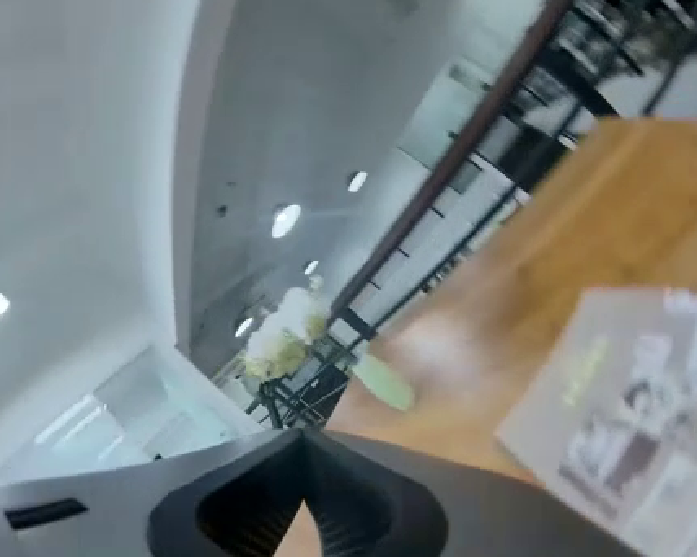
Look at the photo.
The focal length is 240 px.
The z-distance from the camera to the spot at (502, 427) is 192 mm.
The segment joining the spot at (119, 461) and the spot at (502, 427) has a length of 3040 mm.
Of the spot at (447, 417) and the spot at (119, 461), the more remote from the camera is the spot at (119, 461).
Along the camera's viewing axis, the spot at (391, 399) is 410 mm out.
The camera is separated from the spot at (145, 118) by 1013 mm.
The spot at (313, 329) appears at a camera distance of 341 mm.
